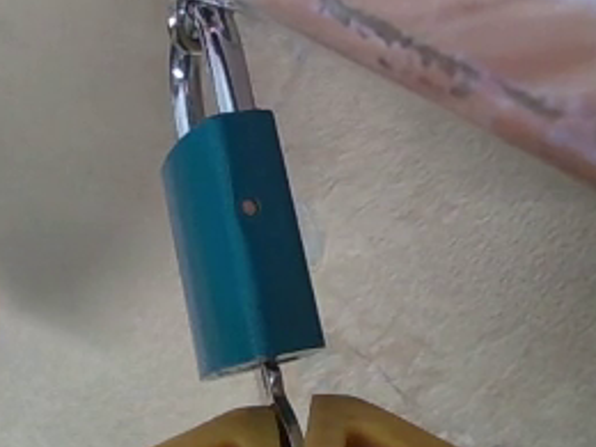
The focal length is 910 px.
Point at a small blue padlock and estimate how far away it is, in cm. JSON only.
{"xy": [230, 198], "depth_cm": 9.0}
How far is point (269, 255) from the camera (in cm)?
9.0
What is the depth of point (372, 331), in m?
0.146
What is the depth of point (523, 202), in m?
0.132
